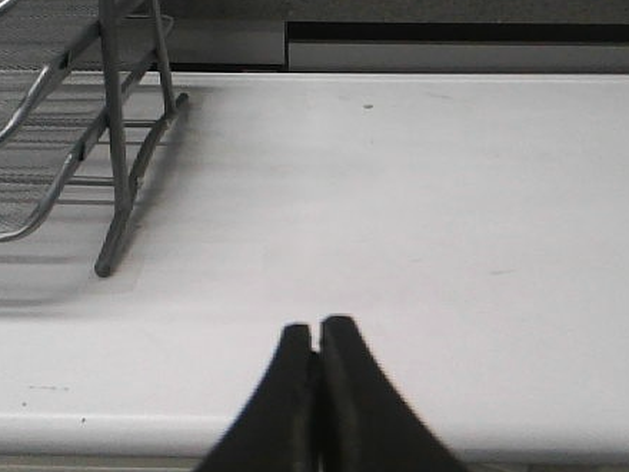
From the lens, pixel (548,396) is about 14.1 in away.
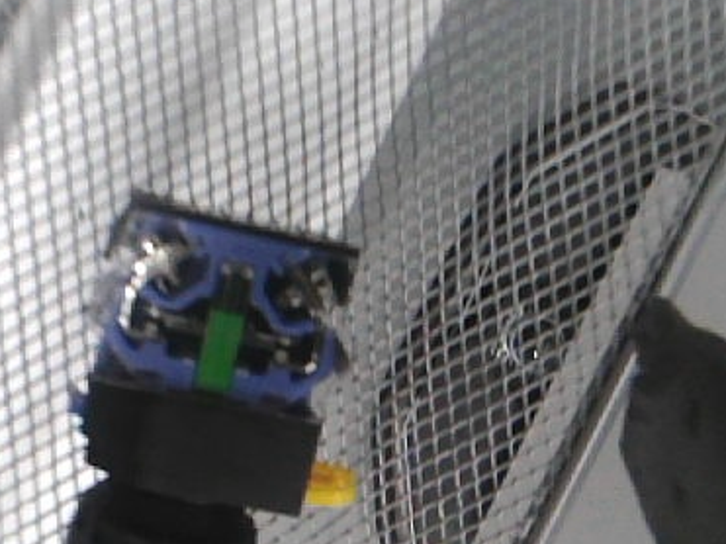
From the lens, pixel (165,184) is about 9.8 in away.
